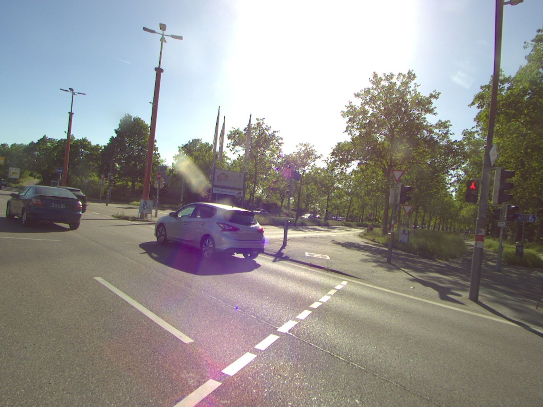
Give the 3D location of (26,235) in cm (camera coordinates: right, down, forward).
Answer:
(-703, 87, 944)

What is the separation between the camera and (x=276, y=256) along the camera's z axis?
38.2 feet

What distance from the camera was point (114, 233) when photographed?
1262 cm

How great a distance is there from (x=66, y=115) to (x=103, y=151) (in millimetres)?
18813

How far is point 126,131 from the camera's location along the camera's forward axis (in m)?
54.3

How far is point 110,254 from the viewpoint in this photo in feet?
26.4

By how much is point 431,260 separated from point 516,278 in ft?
14.9

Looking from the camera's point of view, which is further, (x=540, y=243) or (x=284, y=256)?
(x=540, y=243)

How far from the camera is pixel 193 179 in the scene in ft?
185

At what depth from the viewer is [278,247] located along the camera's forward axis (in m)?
14.9

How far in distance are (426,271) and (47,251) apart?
1221cm

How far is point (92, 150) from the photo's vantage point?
57638mm

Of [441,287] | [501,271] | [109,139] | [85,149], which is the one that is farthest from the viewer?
[85,149]

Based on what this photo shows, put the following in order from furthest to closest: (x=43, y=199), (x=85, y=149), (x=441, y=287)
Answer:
(x=85, y=149) → (x=43, y=199) → (x=441, y=287)

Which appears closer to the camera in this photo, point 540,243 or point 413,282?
point 413,282

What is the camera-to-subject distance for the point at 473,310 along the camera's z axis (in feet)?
23.4

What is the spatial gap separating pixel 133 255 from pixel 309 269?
192 inches

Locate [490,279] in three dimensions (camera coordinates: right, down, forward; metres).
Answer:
(8.41, 2.83, 13.01)

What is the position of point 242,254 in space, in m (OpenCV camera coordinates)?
(-0.76, 1.27, 8.65)

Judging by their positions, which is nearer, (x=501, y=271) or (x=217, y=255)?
(x=217, y=255)

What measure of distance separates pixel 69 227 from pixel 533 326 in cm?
1426

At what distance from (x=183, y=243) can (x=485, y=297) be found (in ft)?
27.5

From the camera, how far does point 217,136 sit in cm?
3052
